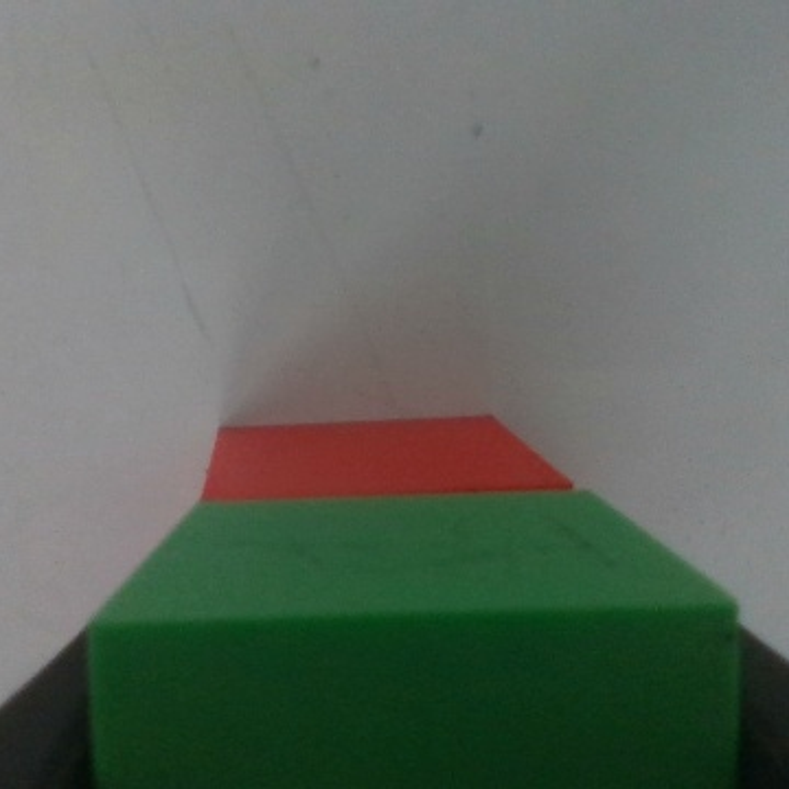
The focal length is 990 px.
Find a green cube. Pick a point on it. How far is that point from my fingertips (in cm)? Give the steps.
Where the fingertips would meet: at (400, 653), depth ≈ 11.9 cm
Green cube: at (435, 643), depth ≈ 9.7 cm
Forward = object depth - fingertip depth = 9.7 - 11.9 = -2.2 cm
Right of the fingertips ≈ 0.3 cm
Down from the fingertips ≈ -0.7 cm
Total distance = sqrt(forward^2 + right^2 + down^2) = sqrt((-2.2)^2 + 0.3^2 + (-0.7)^2) = 2.3 cm
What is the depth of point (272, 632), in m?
0.10
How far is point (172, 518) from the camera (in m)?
0.18
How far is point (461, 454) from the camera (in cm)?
16.9
